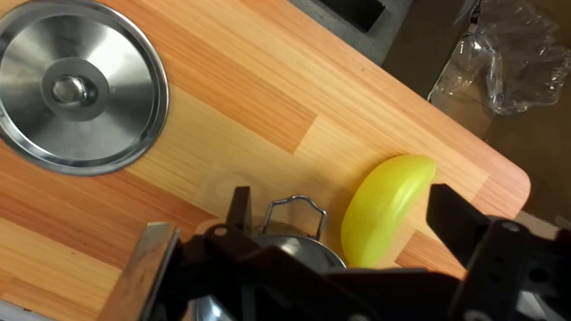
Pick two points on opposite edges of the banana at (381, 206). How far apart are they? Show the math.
Real size ≈ 3.4 cm
Edge pixels: (357, 190), (403, 221)
Size in pixels = √((403 - 357)² + (221 - 190)²) = 55 px
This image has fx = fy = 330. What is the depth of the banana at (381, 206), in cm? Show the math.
Distance = focal length × real size / size in pixels = 330 × 3.4 / 55 = 20.4 cm
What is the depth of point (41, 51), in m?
0.179
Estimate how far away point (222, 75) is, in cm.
19.6
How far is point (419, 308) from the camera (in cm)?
8.2
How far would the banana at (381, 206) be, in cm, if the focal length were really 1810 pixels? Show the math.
Distance = focal length × real size / size in pixels = 1810 × 3.4 / 55 = 111.9 cm
